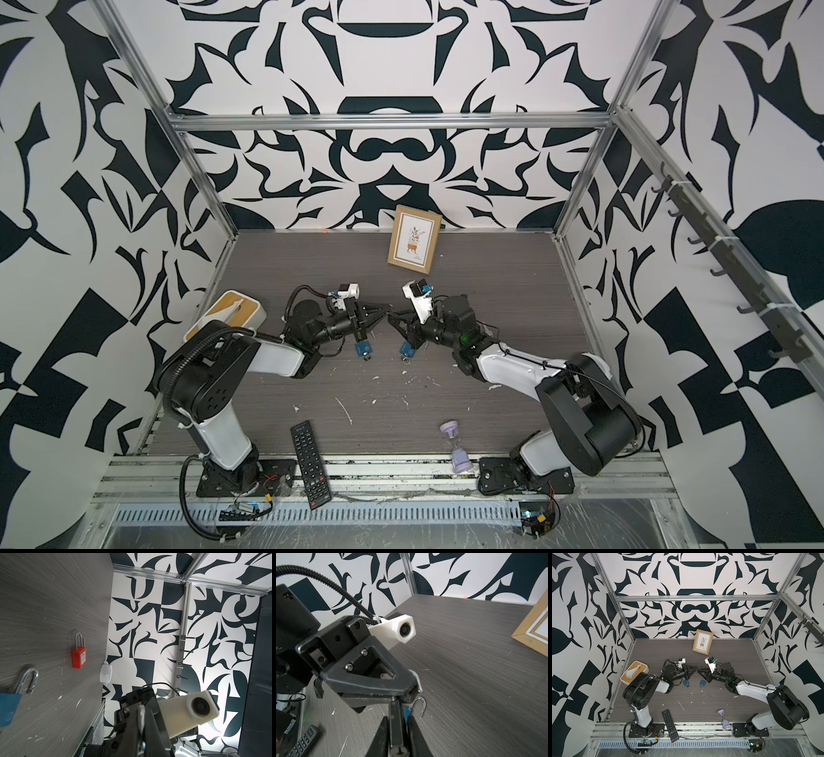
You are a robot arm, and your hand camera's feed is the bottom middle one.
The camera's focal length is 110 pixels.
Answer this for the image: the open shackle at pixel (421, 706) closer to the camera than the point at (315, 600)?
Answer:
Yes.
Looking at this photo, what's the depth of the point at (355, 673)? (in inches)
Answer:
4.3 inches.
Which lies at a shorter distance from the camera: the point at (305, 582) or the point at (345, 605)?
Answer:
The point at (305, 582).
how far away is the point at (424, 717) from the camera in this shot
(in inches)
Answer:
9.4 inches.
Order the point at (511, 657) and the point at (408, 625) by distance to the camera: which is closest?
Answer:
The point at (408, 625).
